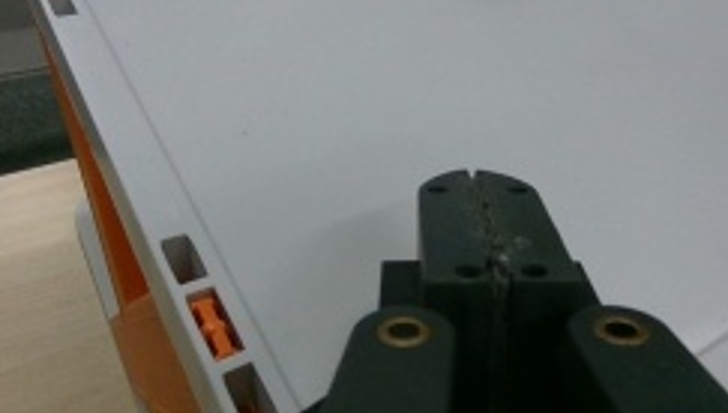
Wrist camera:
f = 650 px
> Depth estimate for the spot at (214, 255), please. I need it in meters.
0.107 meters
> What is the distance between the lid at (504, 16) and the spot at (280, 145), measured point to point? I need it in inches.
3.4 inches
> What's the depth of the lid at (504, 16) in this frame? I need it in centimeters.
18.3 centimeters
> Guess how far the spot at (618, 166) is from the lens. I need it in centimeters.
14.0 centimeters
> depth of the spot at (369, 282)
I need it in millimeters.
112 millimeters
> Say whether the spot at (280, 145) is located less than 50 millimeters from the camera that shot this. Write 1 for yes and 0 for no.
0
